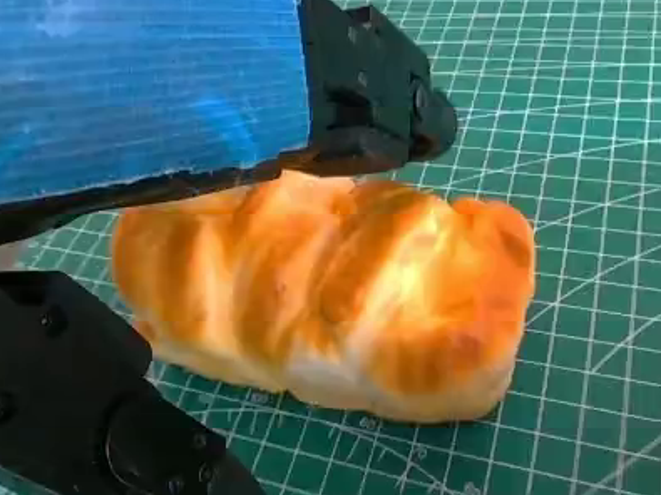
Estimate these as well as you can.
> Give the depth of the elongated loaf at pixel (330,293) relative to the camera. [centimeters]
16 cm
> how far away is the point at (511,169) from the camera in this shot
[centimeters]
22 cm
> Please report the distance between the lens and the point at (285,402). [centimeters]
18 cm
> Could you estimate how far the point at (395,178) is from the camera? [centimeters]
23 cm
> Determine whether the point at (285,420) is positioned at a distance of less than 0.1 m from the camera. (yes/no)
No
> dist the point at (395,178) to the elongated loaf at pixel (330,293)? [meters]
0.08 m
